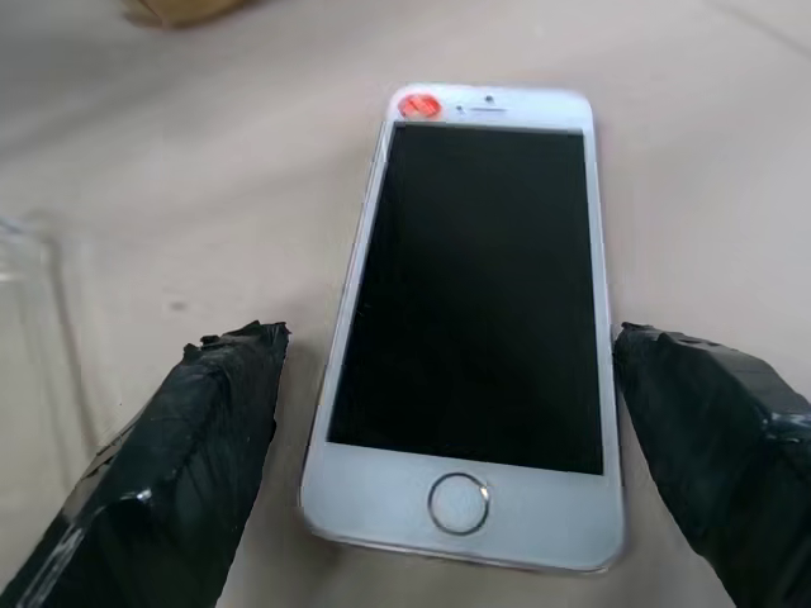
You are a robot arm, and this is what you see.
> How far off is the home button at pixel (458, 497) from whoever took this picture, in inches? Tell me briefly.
The depth of the home button at pixel (458, 497) is 3.4 in.
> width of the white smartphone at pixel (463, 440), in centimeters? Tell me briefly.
The real-world width of the white smartphone at pixel (463, 440) is close to 5.5 cm.
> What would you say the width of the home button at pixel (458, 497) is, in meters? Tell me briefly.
To fit around the home button at pixel (458, 497), the fingers should spread 0.010 m.
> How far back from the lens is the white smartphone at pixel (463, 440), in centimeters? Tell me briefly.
From the viewpoint of this photo, the white smartphone at pixel (463, 440) is 9.2 cm away.
